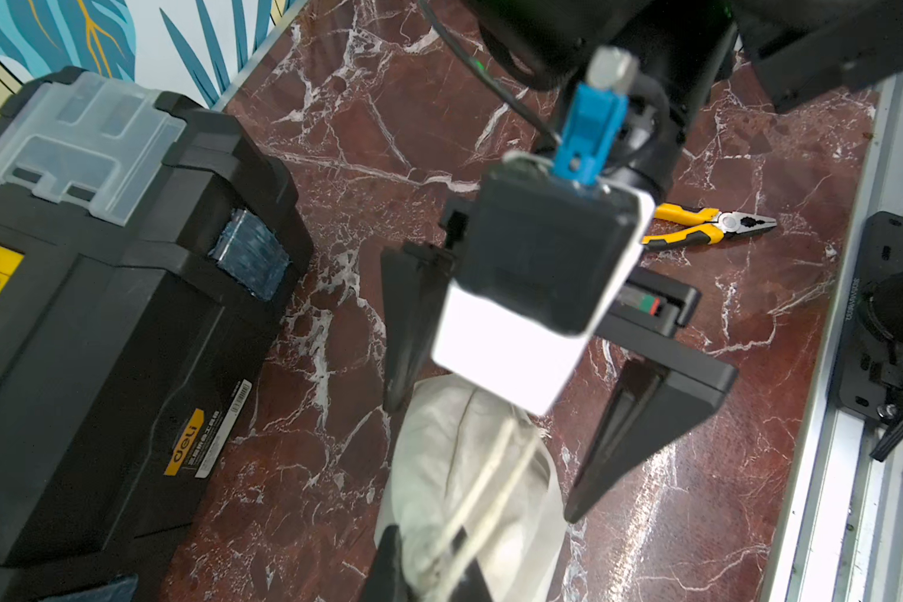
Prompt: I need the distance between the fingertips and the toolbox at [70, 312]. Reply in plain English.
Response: Looks like 25.7 centimeters.

